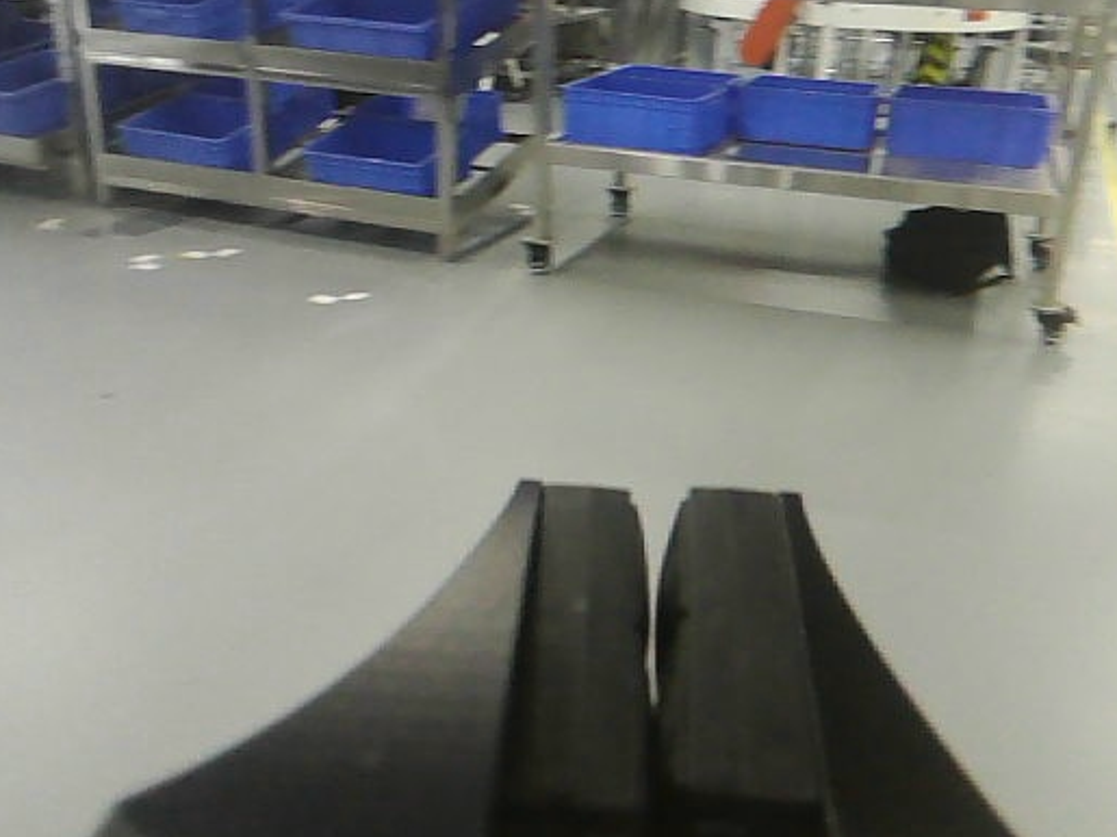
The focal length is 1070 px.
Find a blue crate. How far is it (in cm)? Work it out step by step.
Location: (1005, 129)
Edges: (889, 117), (1053, 133)
Size in pixels = √((1053 - 889)² + (133 - 117)²) = 165 px
Physical size ≈ 43.3 cm
Depth = focal length · physical size / size in pixels = 1070 · 43.3 / 165 = 280.8 cm
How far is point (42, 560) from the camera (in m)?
1.703
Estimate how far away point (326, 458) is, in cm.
203.2
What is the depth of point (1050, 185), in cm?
274.3
